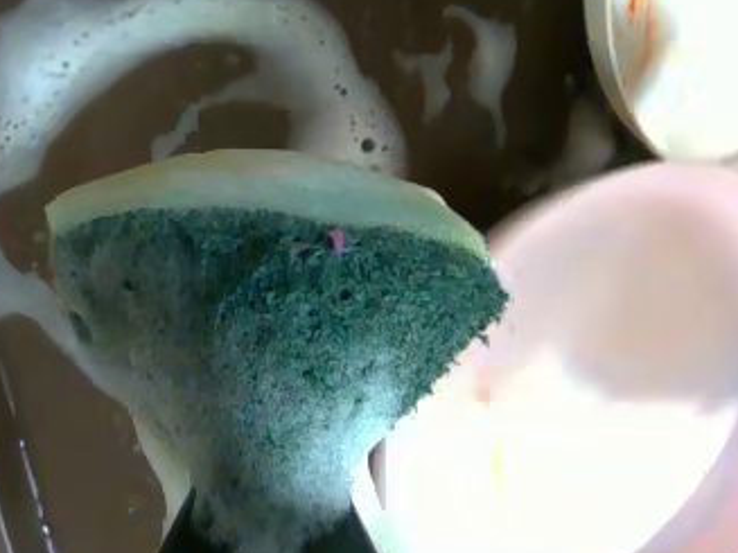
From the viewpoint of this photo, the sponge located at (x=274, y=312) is 7.8cm away.
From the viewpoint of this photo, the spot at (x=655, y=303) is 29.3cm away.
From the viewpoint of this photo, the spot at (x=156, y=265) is 8.1cm away.
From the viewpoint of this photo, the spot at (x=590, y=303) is 28.0cm away.
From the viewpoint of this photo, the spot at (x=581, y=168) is 30.7cm away.
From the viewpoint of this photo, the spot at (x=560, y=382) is 29.2cm away.
